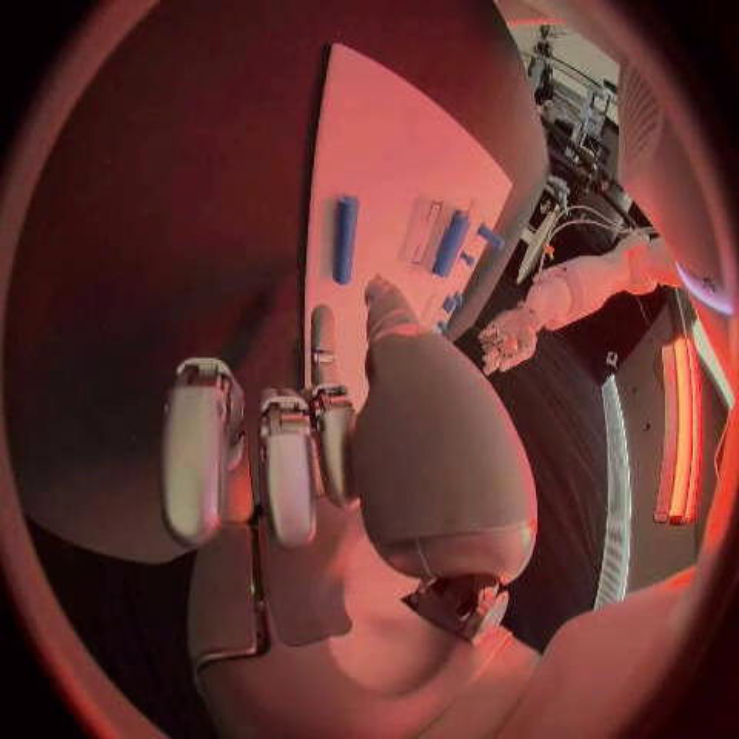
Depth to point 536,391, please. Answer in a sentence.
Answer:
Point 536,391 lies at roughly 1301 mm from the camera.
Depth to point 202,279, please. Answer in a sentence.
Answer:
Point 202,279 lies at roughly 94 mm from the camera.
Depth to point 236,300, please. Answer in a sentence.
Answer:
Point 236,300 lies at roughly 118 mm from the camera.
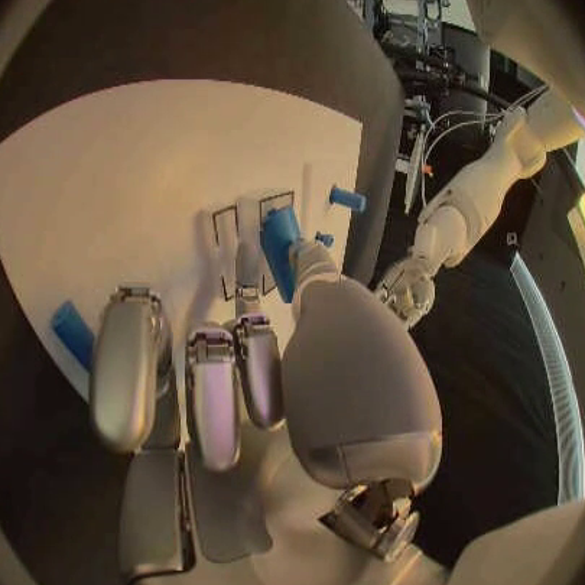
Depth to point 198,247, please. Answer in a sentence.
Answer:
Point 198,247 lies at roughly 122 mm from the camera.
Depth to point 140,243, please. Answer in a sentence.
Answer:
Point 140,243 lies at roughly 89 mm from the camera.
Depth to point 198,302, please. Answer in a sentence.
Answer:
Point 198,302 lies at roughly 135 mm from the camera.
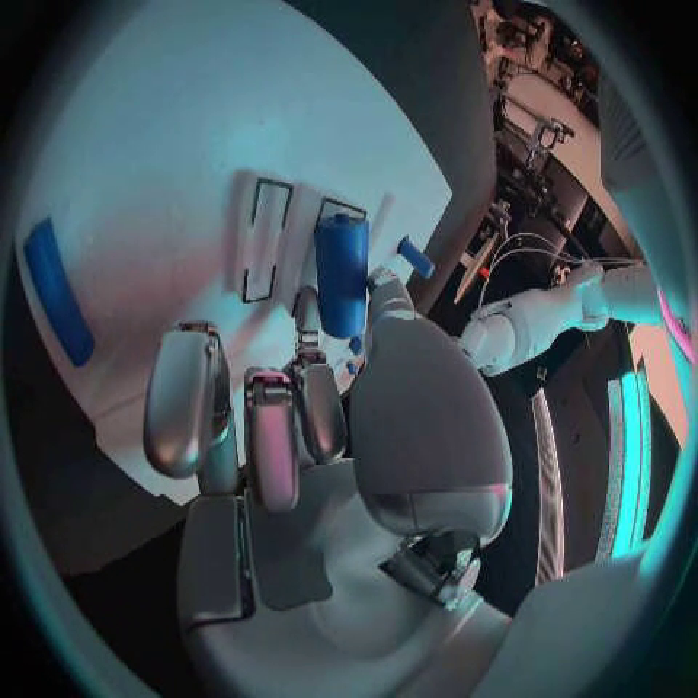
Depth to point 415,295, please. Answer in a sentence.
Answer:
Point 415,295 lies at roughly 402 mm from the camera.
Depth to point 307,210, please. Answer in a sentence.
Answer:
Point 307,210 lies at roughly 93 mm from the camera.
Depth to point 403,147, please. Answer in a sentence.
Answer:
Point 403,147 lies at roughly 122 mm from the camera.
